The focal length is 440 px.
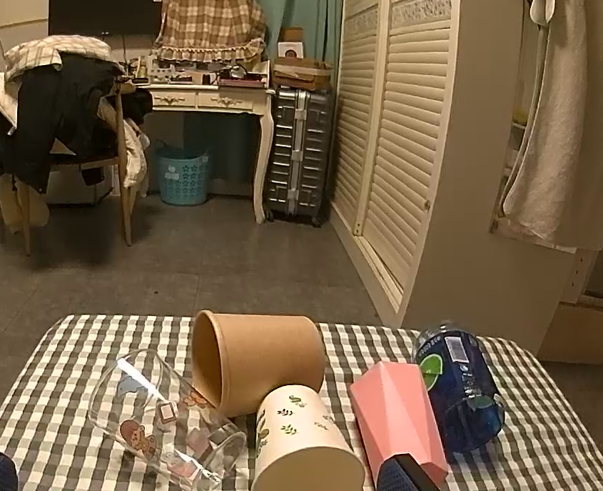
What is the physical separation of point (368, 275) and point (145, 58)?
167.7 cm

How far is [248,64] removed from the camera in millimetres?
2313

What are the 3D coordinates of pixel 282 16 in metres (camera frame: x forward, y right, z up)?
(2.342, -0.033, 1.346)

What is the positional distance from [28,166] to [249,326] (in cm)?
143.0

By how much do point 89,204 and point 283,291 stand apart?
1.299m

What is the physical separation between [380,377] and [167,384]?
162 mm

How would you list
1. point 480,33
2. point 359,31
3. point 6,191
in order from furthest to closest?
1. point 359,31
2. point 6,191
3. point 480,33

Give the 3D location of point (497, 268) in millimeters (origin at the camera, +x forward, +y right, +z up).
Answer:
(1289, 622, -44)

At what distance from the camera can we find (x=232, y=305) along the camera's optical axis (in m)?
1.519

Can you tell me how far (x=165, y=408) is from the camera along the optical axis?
258 millimetres

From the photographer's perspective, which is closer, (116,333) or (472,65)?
(116,333)

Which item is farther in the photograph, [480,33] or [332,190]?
[332,190]

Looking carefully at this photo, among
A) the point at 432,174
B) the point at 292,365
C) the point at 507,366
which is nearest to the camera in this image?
the point at 292,365

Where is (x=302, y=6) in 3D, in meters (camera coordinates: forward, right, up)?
(2.355, 0.084, 1.424)

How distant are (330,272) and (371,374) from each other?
1.563 metres

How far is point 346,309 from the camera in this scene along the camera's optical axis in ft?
5.338

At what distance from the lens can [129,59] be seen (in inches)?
91.07

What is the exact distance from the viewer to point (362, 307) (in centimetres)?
165.6

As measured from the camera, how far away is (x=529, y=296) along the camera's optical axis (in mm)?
1347

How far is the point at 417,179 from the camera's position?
1427 millimetres

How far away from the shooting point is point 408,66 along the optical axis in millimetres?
1542

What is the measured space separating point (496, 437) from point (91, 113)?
1.434m

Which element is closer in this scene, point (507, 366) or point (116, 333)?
point (116, 333)
